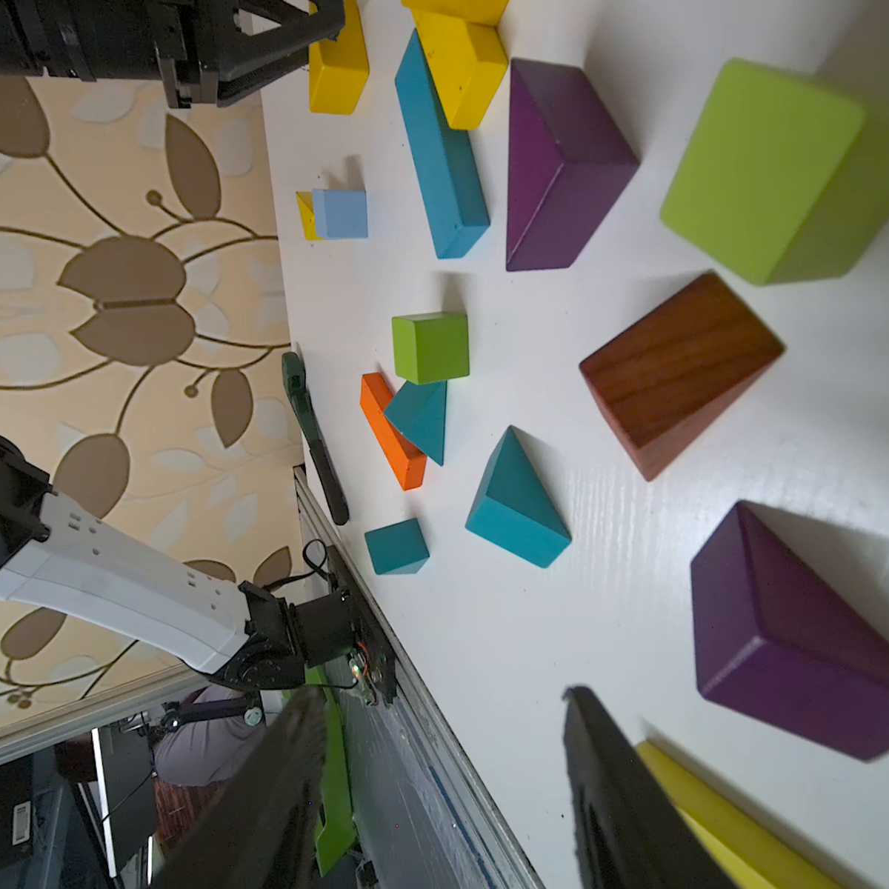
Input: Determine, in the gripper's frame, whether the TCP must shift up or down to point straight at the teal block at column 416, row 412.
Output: Move down.
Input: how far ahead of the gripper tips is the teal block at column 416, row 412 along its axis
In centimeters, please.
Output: Around 19.6 cm forward.
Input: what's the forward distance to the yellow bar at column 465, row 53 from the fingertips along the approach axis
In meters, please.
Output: About 0.165 m.
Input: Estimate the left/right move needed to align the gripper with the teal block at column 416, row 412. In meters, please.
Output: About 0.012 m left, I think.
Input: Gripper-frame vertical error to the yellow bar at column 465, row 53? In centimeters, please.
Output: Move 12.4 cm up.
